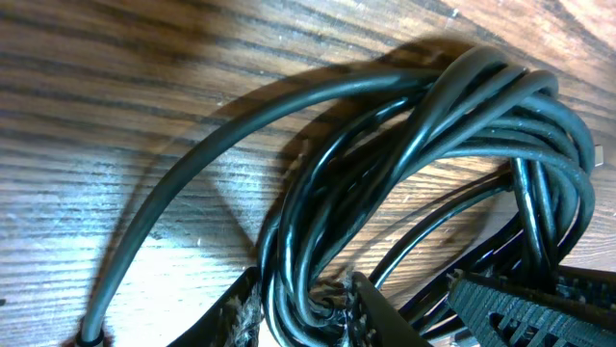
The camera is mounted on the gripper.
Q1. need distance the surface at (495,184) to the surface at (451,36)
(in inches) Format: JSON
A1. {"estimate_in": 2.5}

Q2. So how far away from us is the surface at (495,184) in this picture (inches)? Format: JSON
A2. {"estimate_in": 4.3}

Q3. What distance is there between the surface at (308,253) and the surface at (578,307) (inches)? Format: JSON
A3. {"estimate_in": 3.5}

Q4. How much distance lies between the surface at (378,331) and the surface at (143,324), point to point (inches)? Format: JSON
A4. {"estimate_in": 3.1}

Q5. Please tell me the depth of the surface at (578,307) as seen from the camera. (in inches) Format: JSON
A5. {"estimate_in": 3.8}

